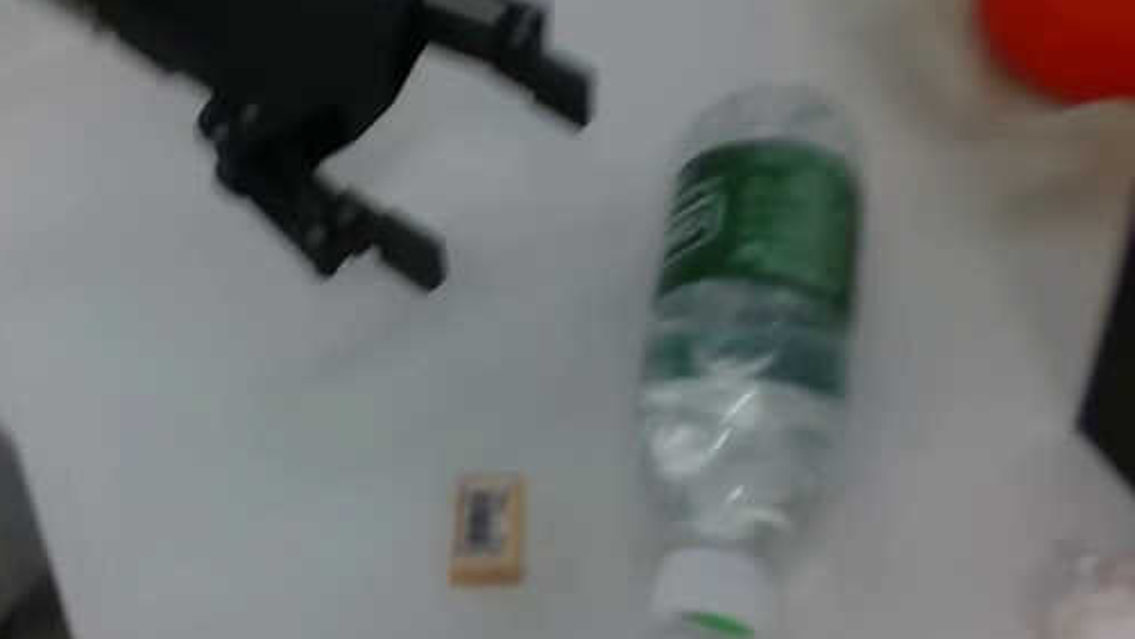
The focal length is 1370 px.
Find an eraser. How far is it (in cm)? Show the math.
Position in the image: (488, 544)
Opposite edges: (487, 476), (487, 583)
Apparent size = 583 - 476 = 107 px
Physical size ≈ 3.4 cm
Distance = focal length × physical size / apparent size = 1370 × 3.4 / 107 = 43.5 cm
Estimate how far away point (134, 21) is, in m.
0.395
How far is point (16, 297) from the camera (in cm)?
53.7
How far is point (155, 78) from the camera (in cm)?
59.4
